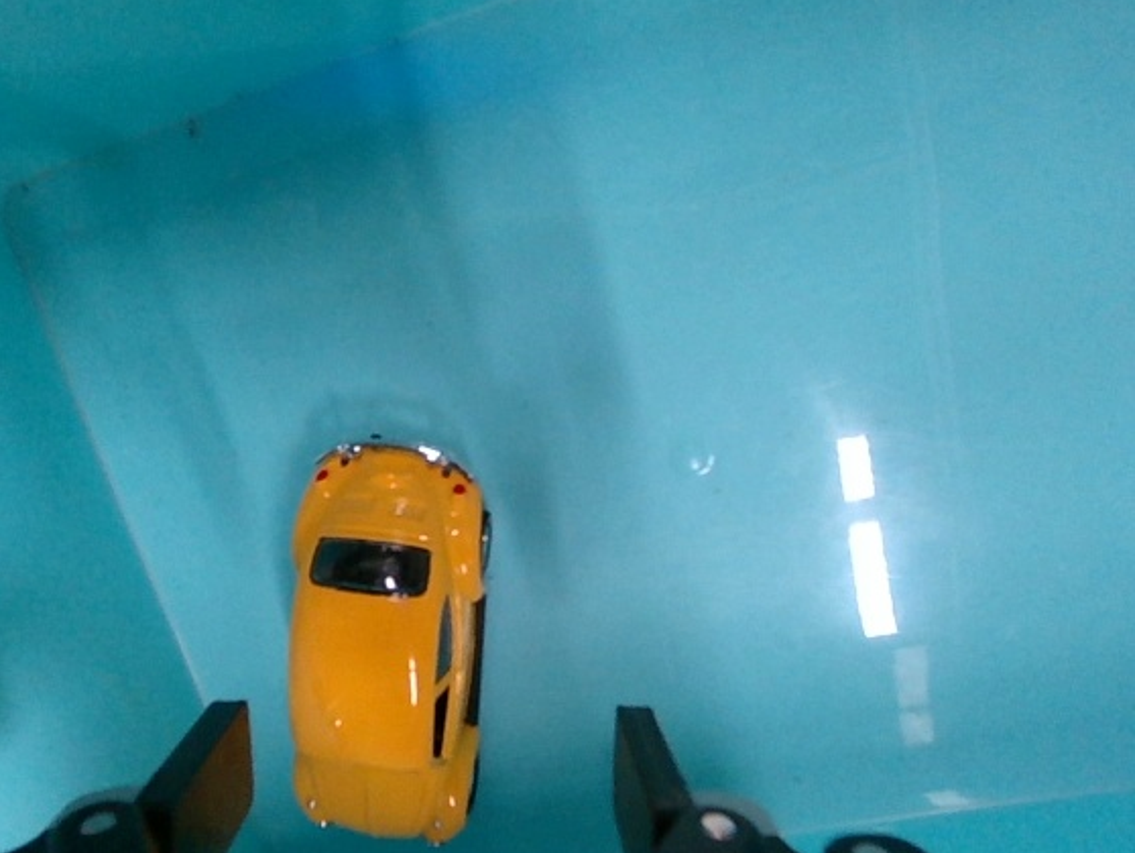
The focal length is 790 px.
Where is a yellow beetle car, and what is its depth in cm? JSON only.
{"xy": [391, 530], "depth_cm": 17.1}
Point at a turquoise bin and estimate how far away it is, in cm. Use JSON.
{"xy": [739, 255], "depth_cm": 17.5}
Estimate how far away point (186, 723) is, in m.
0.219
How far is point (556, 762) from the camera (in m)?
0.215
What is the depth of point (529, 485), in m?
0.196
